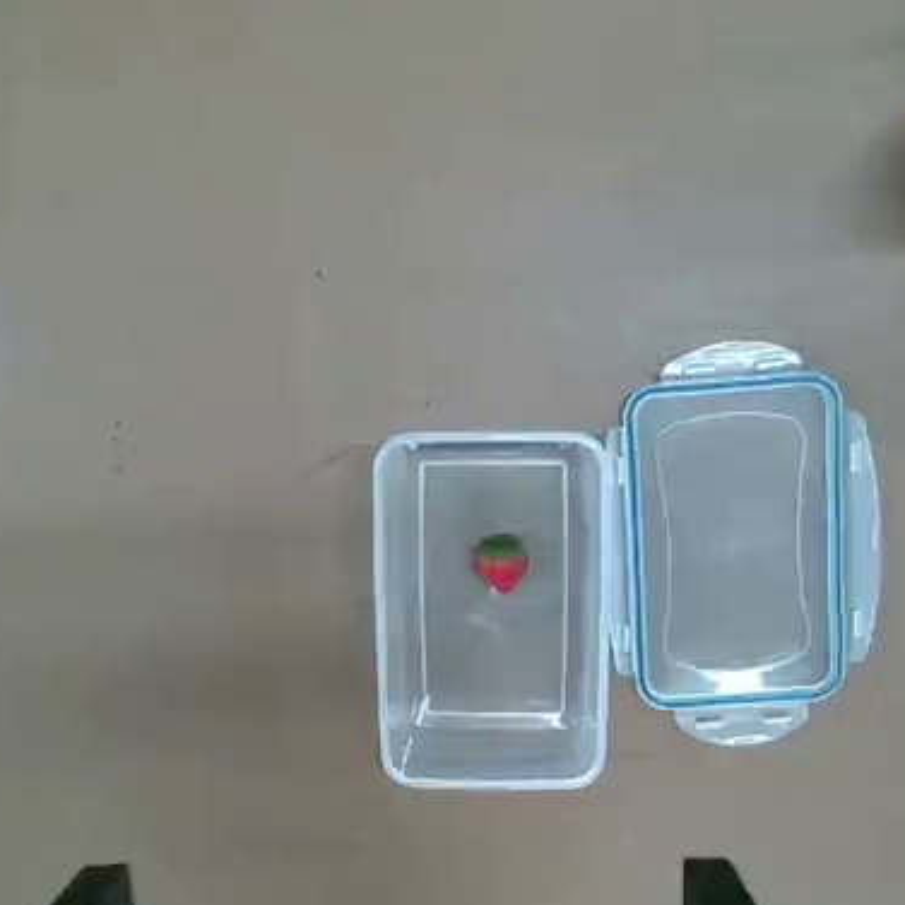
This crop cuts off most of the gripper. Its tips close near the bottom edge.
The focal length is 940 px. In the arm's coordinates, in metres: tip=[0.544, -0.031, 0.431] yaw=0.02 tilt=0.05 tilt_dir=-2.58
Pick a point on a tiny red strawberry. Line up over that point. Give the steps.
Tiny red strawberry: pixel (501, 564)
Going straight down, the gripper lands at: (487, 531)
Offset right in the image ~ 0.010 m
Offset up in the image ~ -0.016 m
Image right, in the arm's axes = (cos(yaw), sin(yaw)) = (cos(0.02), sin(0.02)) = (1.000, 0.020)
Image up, in the arm's axes = (-sin(yaw), cos(yaw)) = (-0.020, 1.000)
Move = offset right * image right + offset up * image up = 0.010 * (1.000, 0.020) + (-0.016) * (-0.020, 1.000) = (0.010, -0.016) m
New position = tip + move = (0.544, -0.031) + (0.010, -0.016) = (0.554, -0.047) m
Length of the move = sqrt(0.010**2 + (-0.016)**2) = 0.019 m
Lined up before the move (within 0.02 m)? 0.019 < 0.02, so yes
